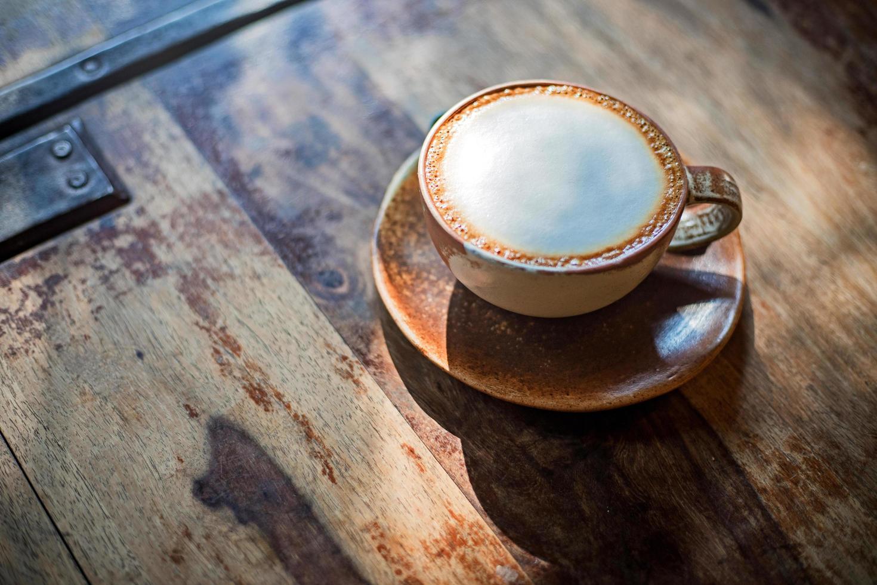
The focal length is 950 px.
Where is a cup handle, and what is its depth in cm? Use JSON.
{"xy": [708, 209], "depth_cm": 40.0}
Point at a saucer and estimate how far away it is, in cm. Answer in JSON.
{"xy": [564, 345], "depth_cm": 38.5}
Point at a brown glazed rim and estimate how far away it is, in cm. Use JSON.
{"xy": [539, 268], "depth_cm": 34.2}
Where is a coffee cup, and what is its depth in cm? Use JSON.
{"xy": [562, 196], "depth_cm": 35.9}
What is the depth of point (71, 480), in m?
0.37
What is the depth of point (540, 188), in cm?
36.1
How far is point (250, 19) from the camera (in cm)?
51.4
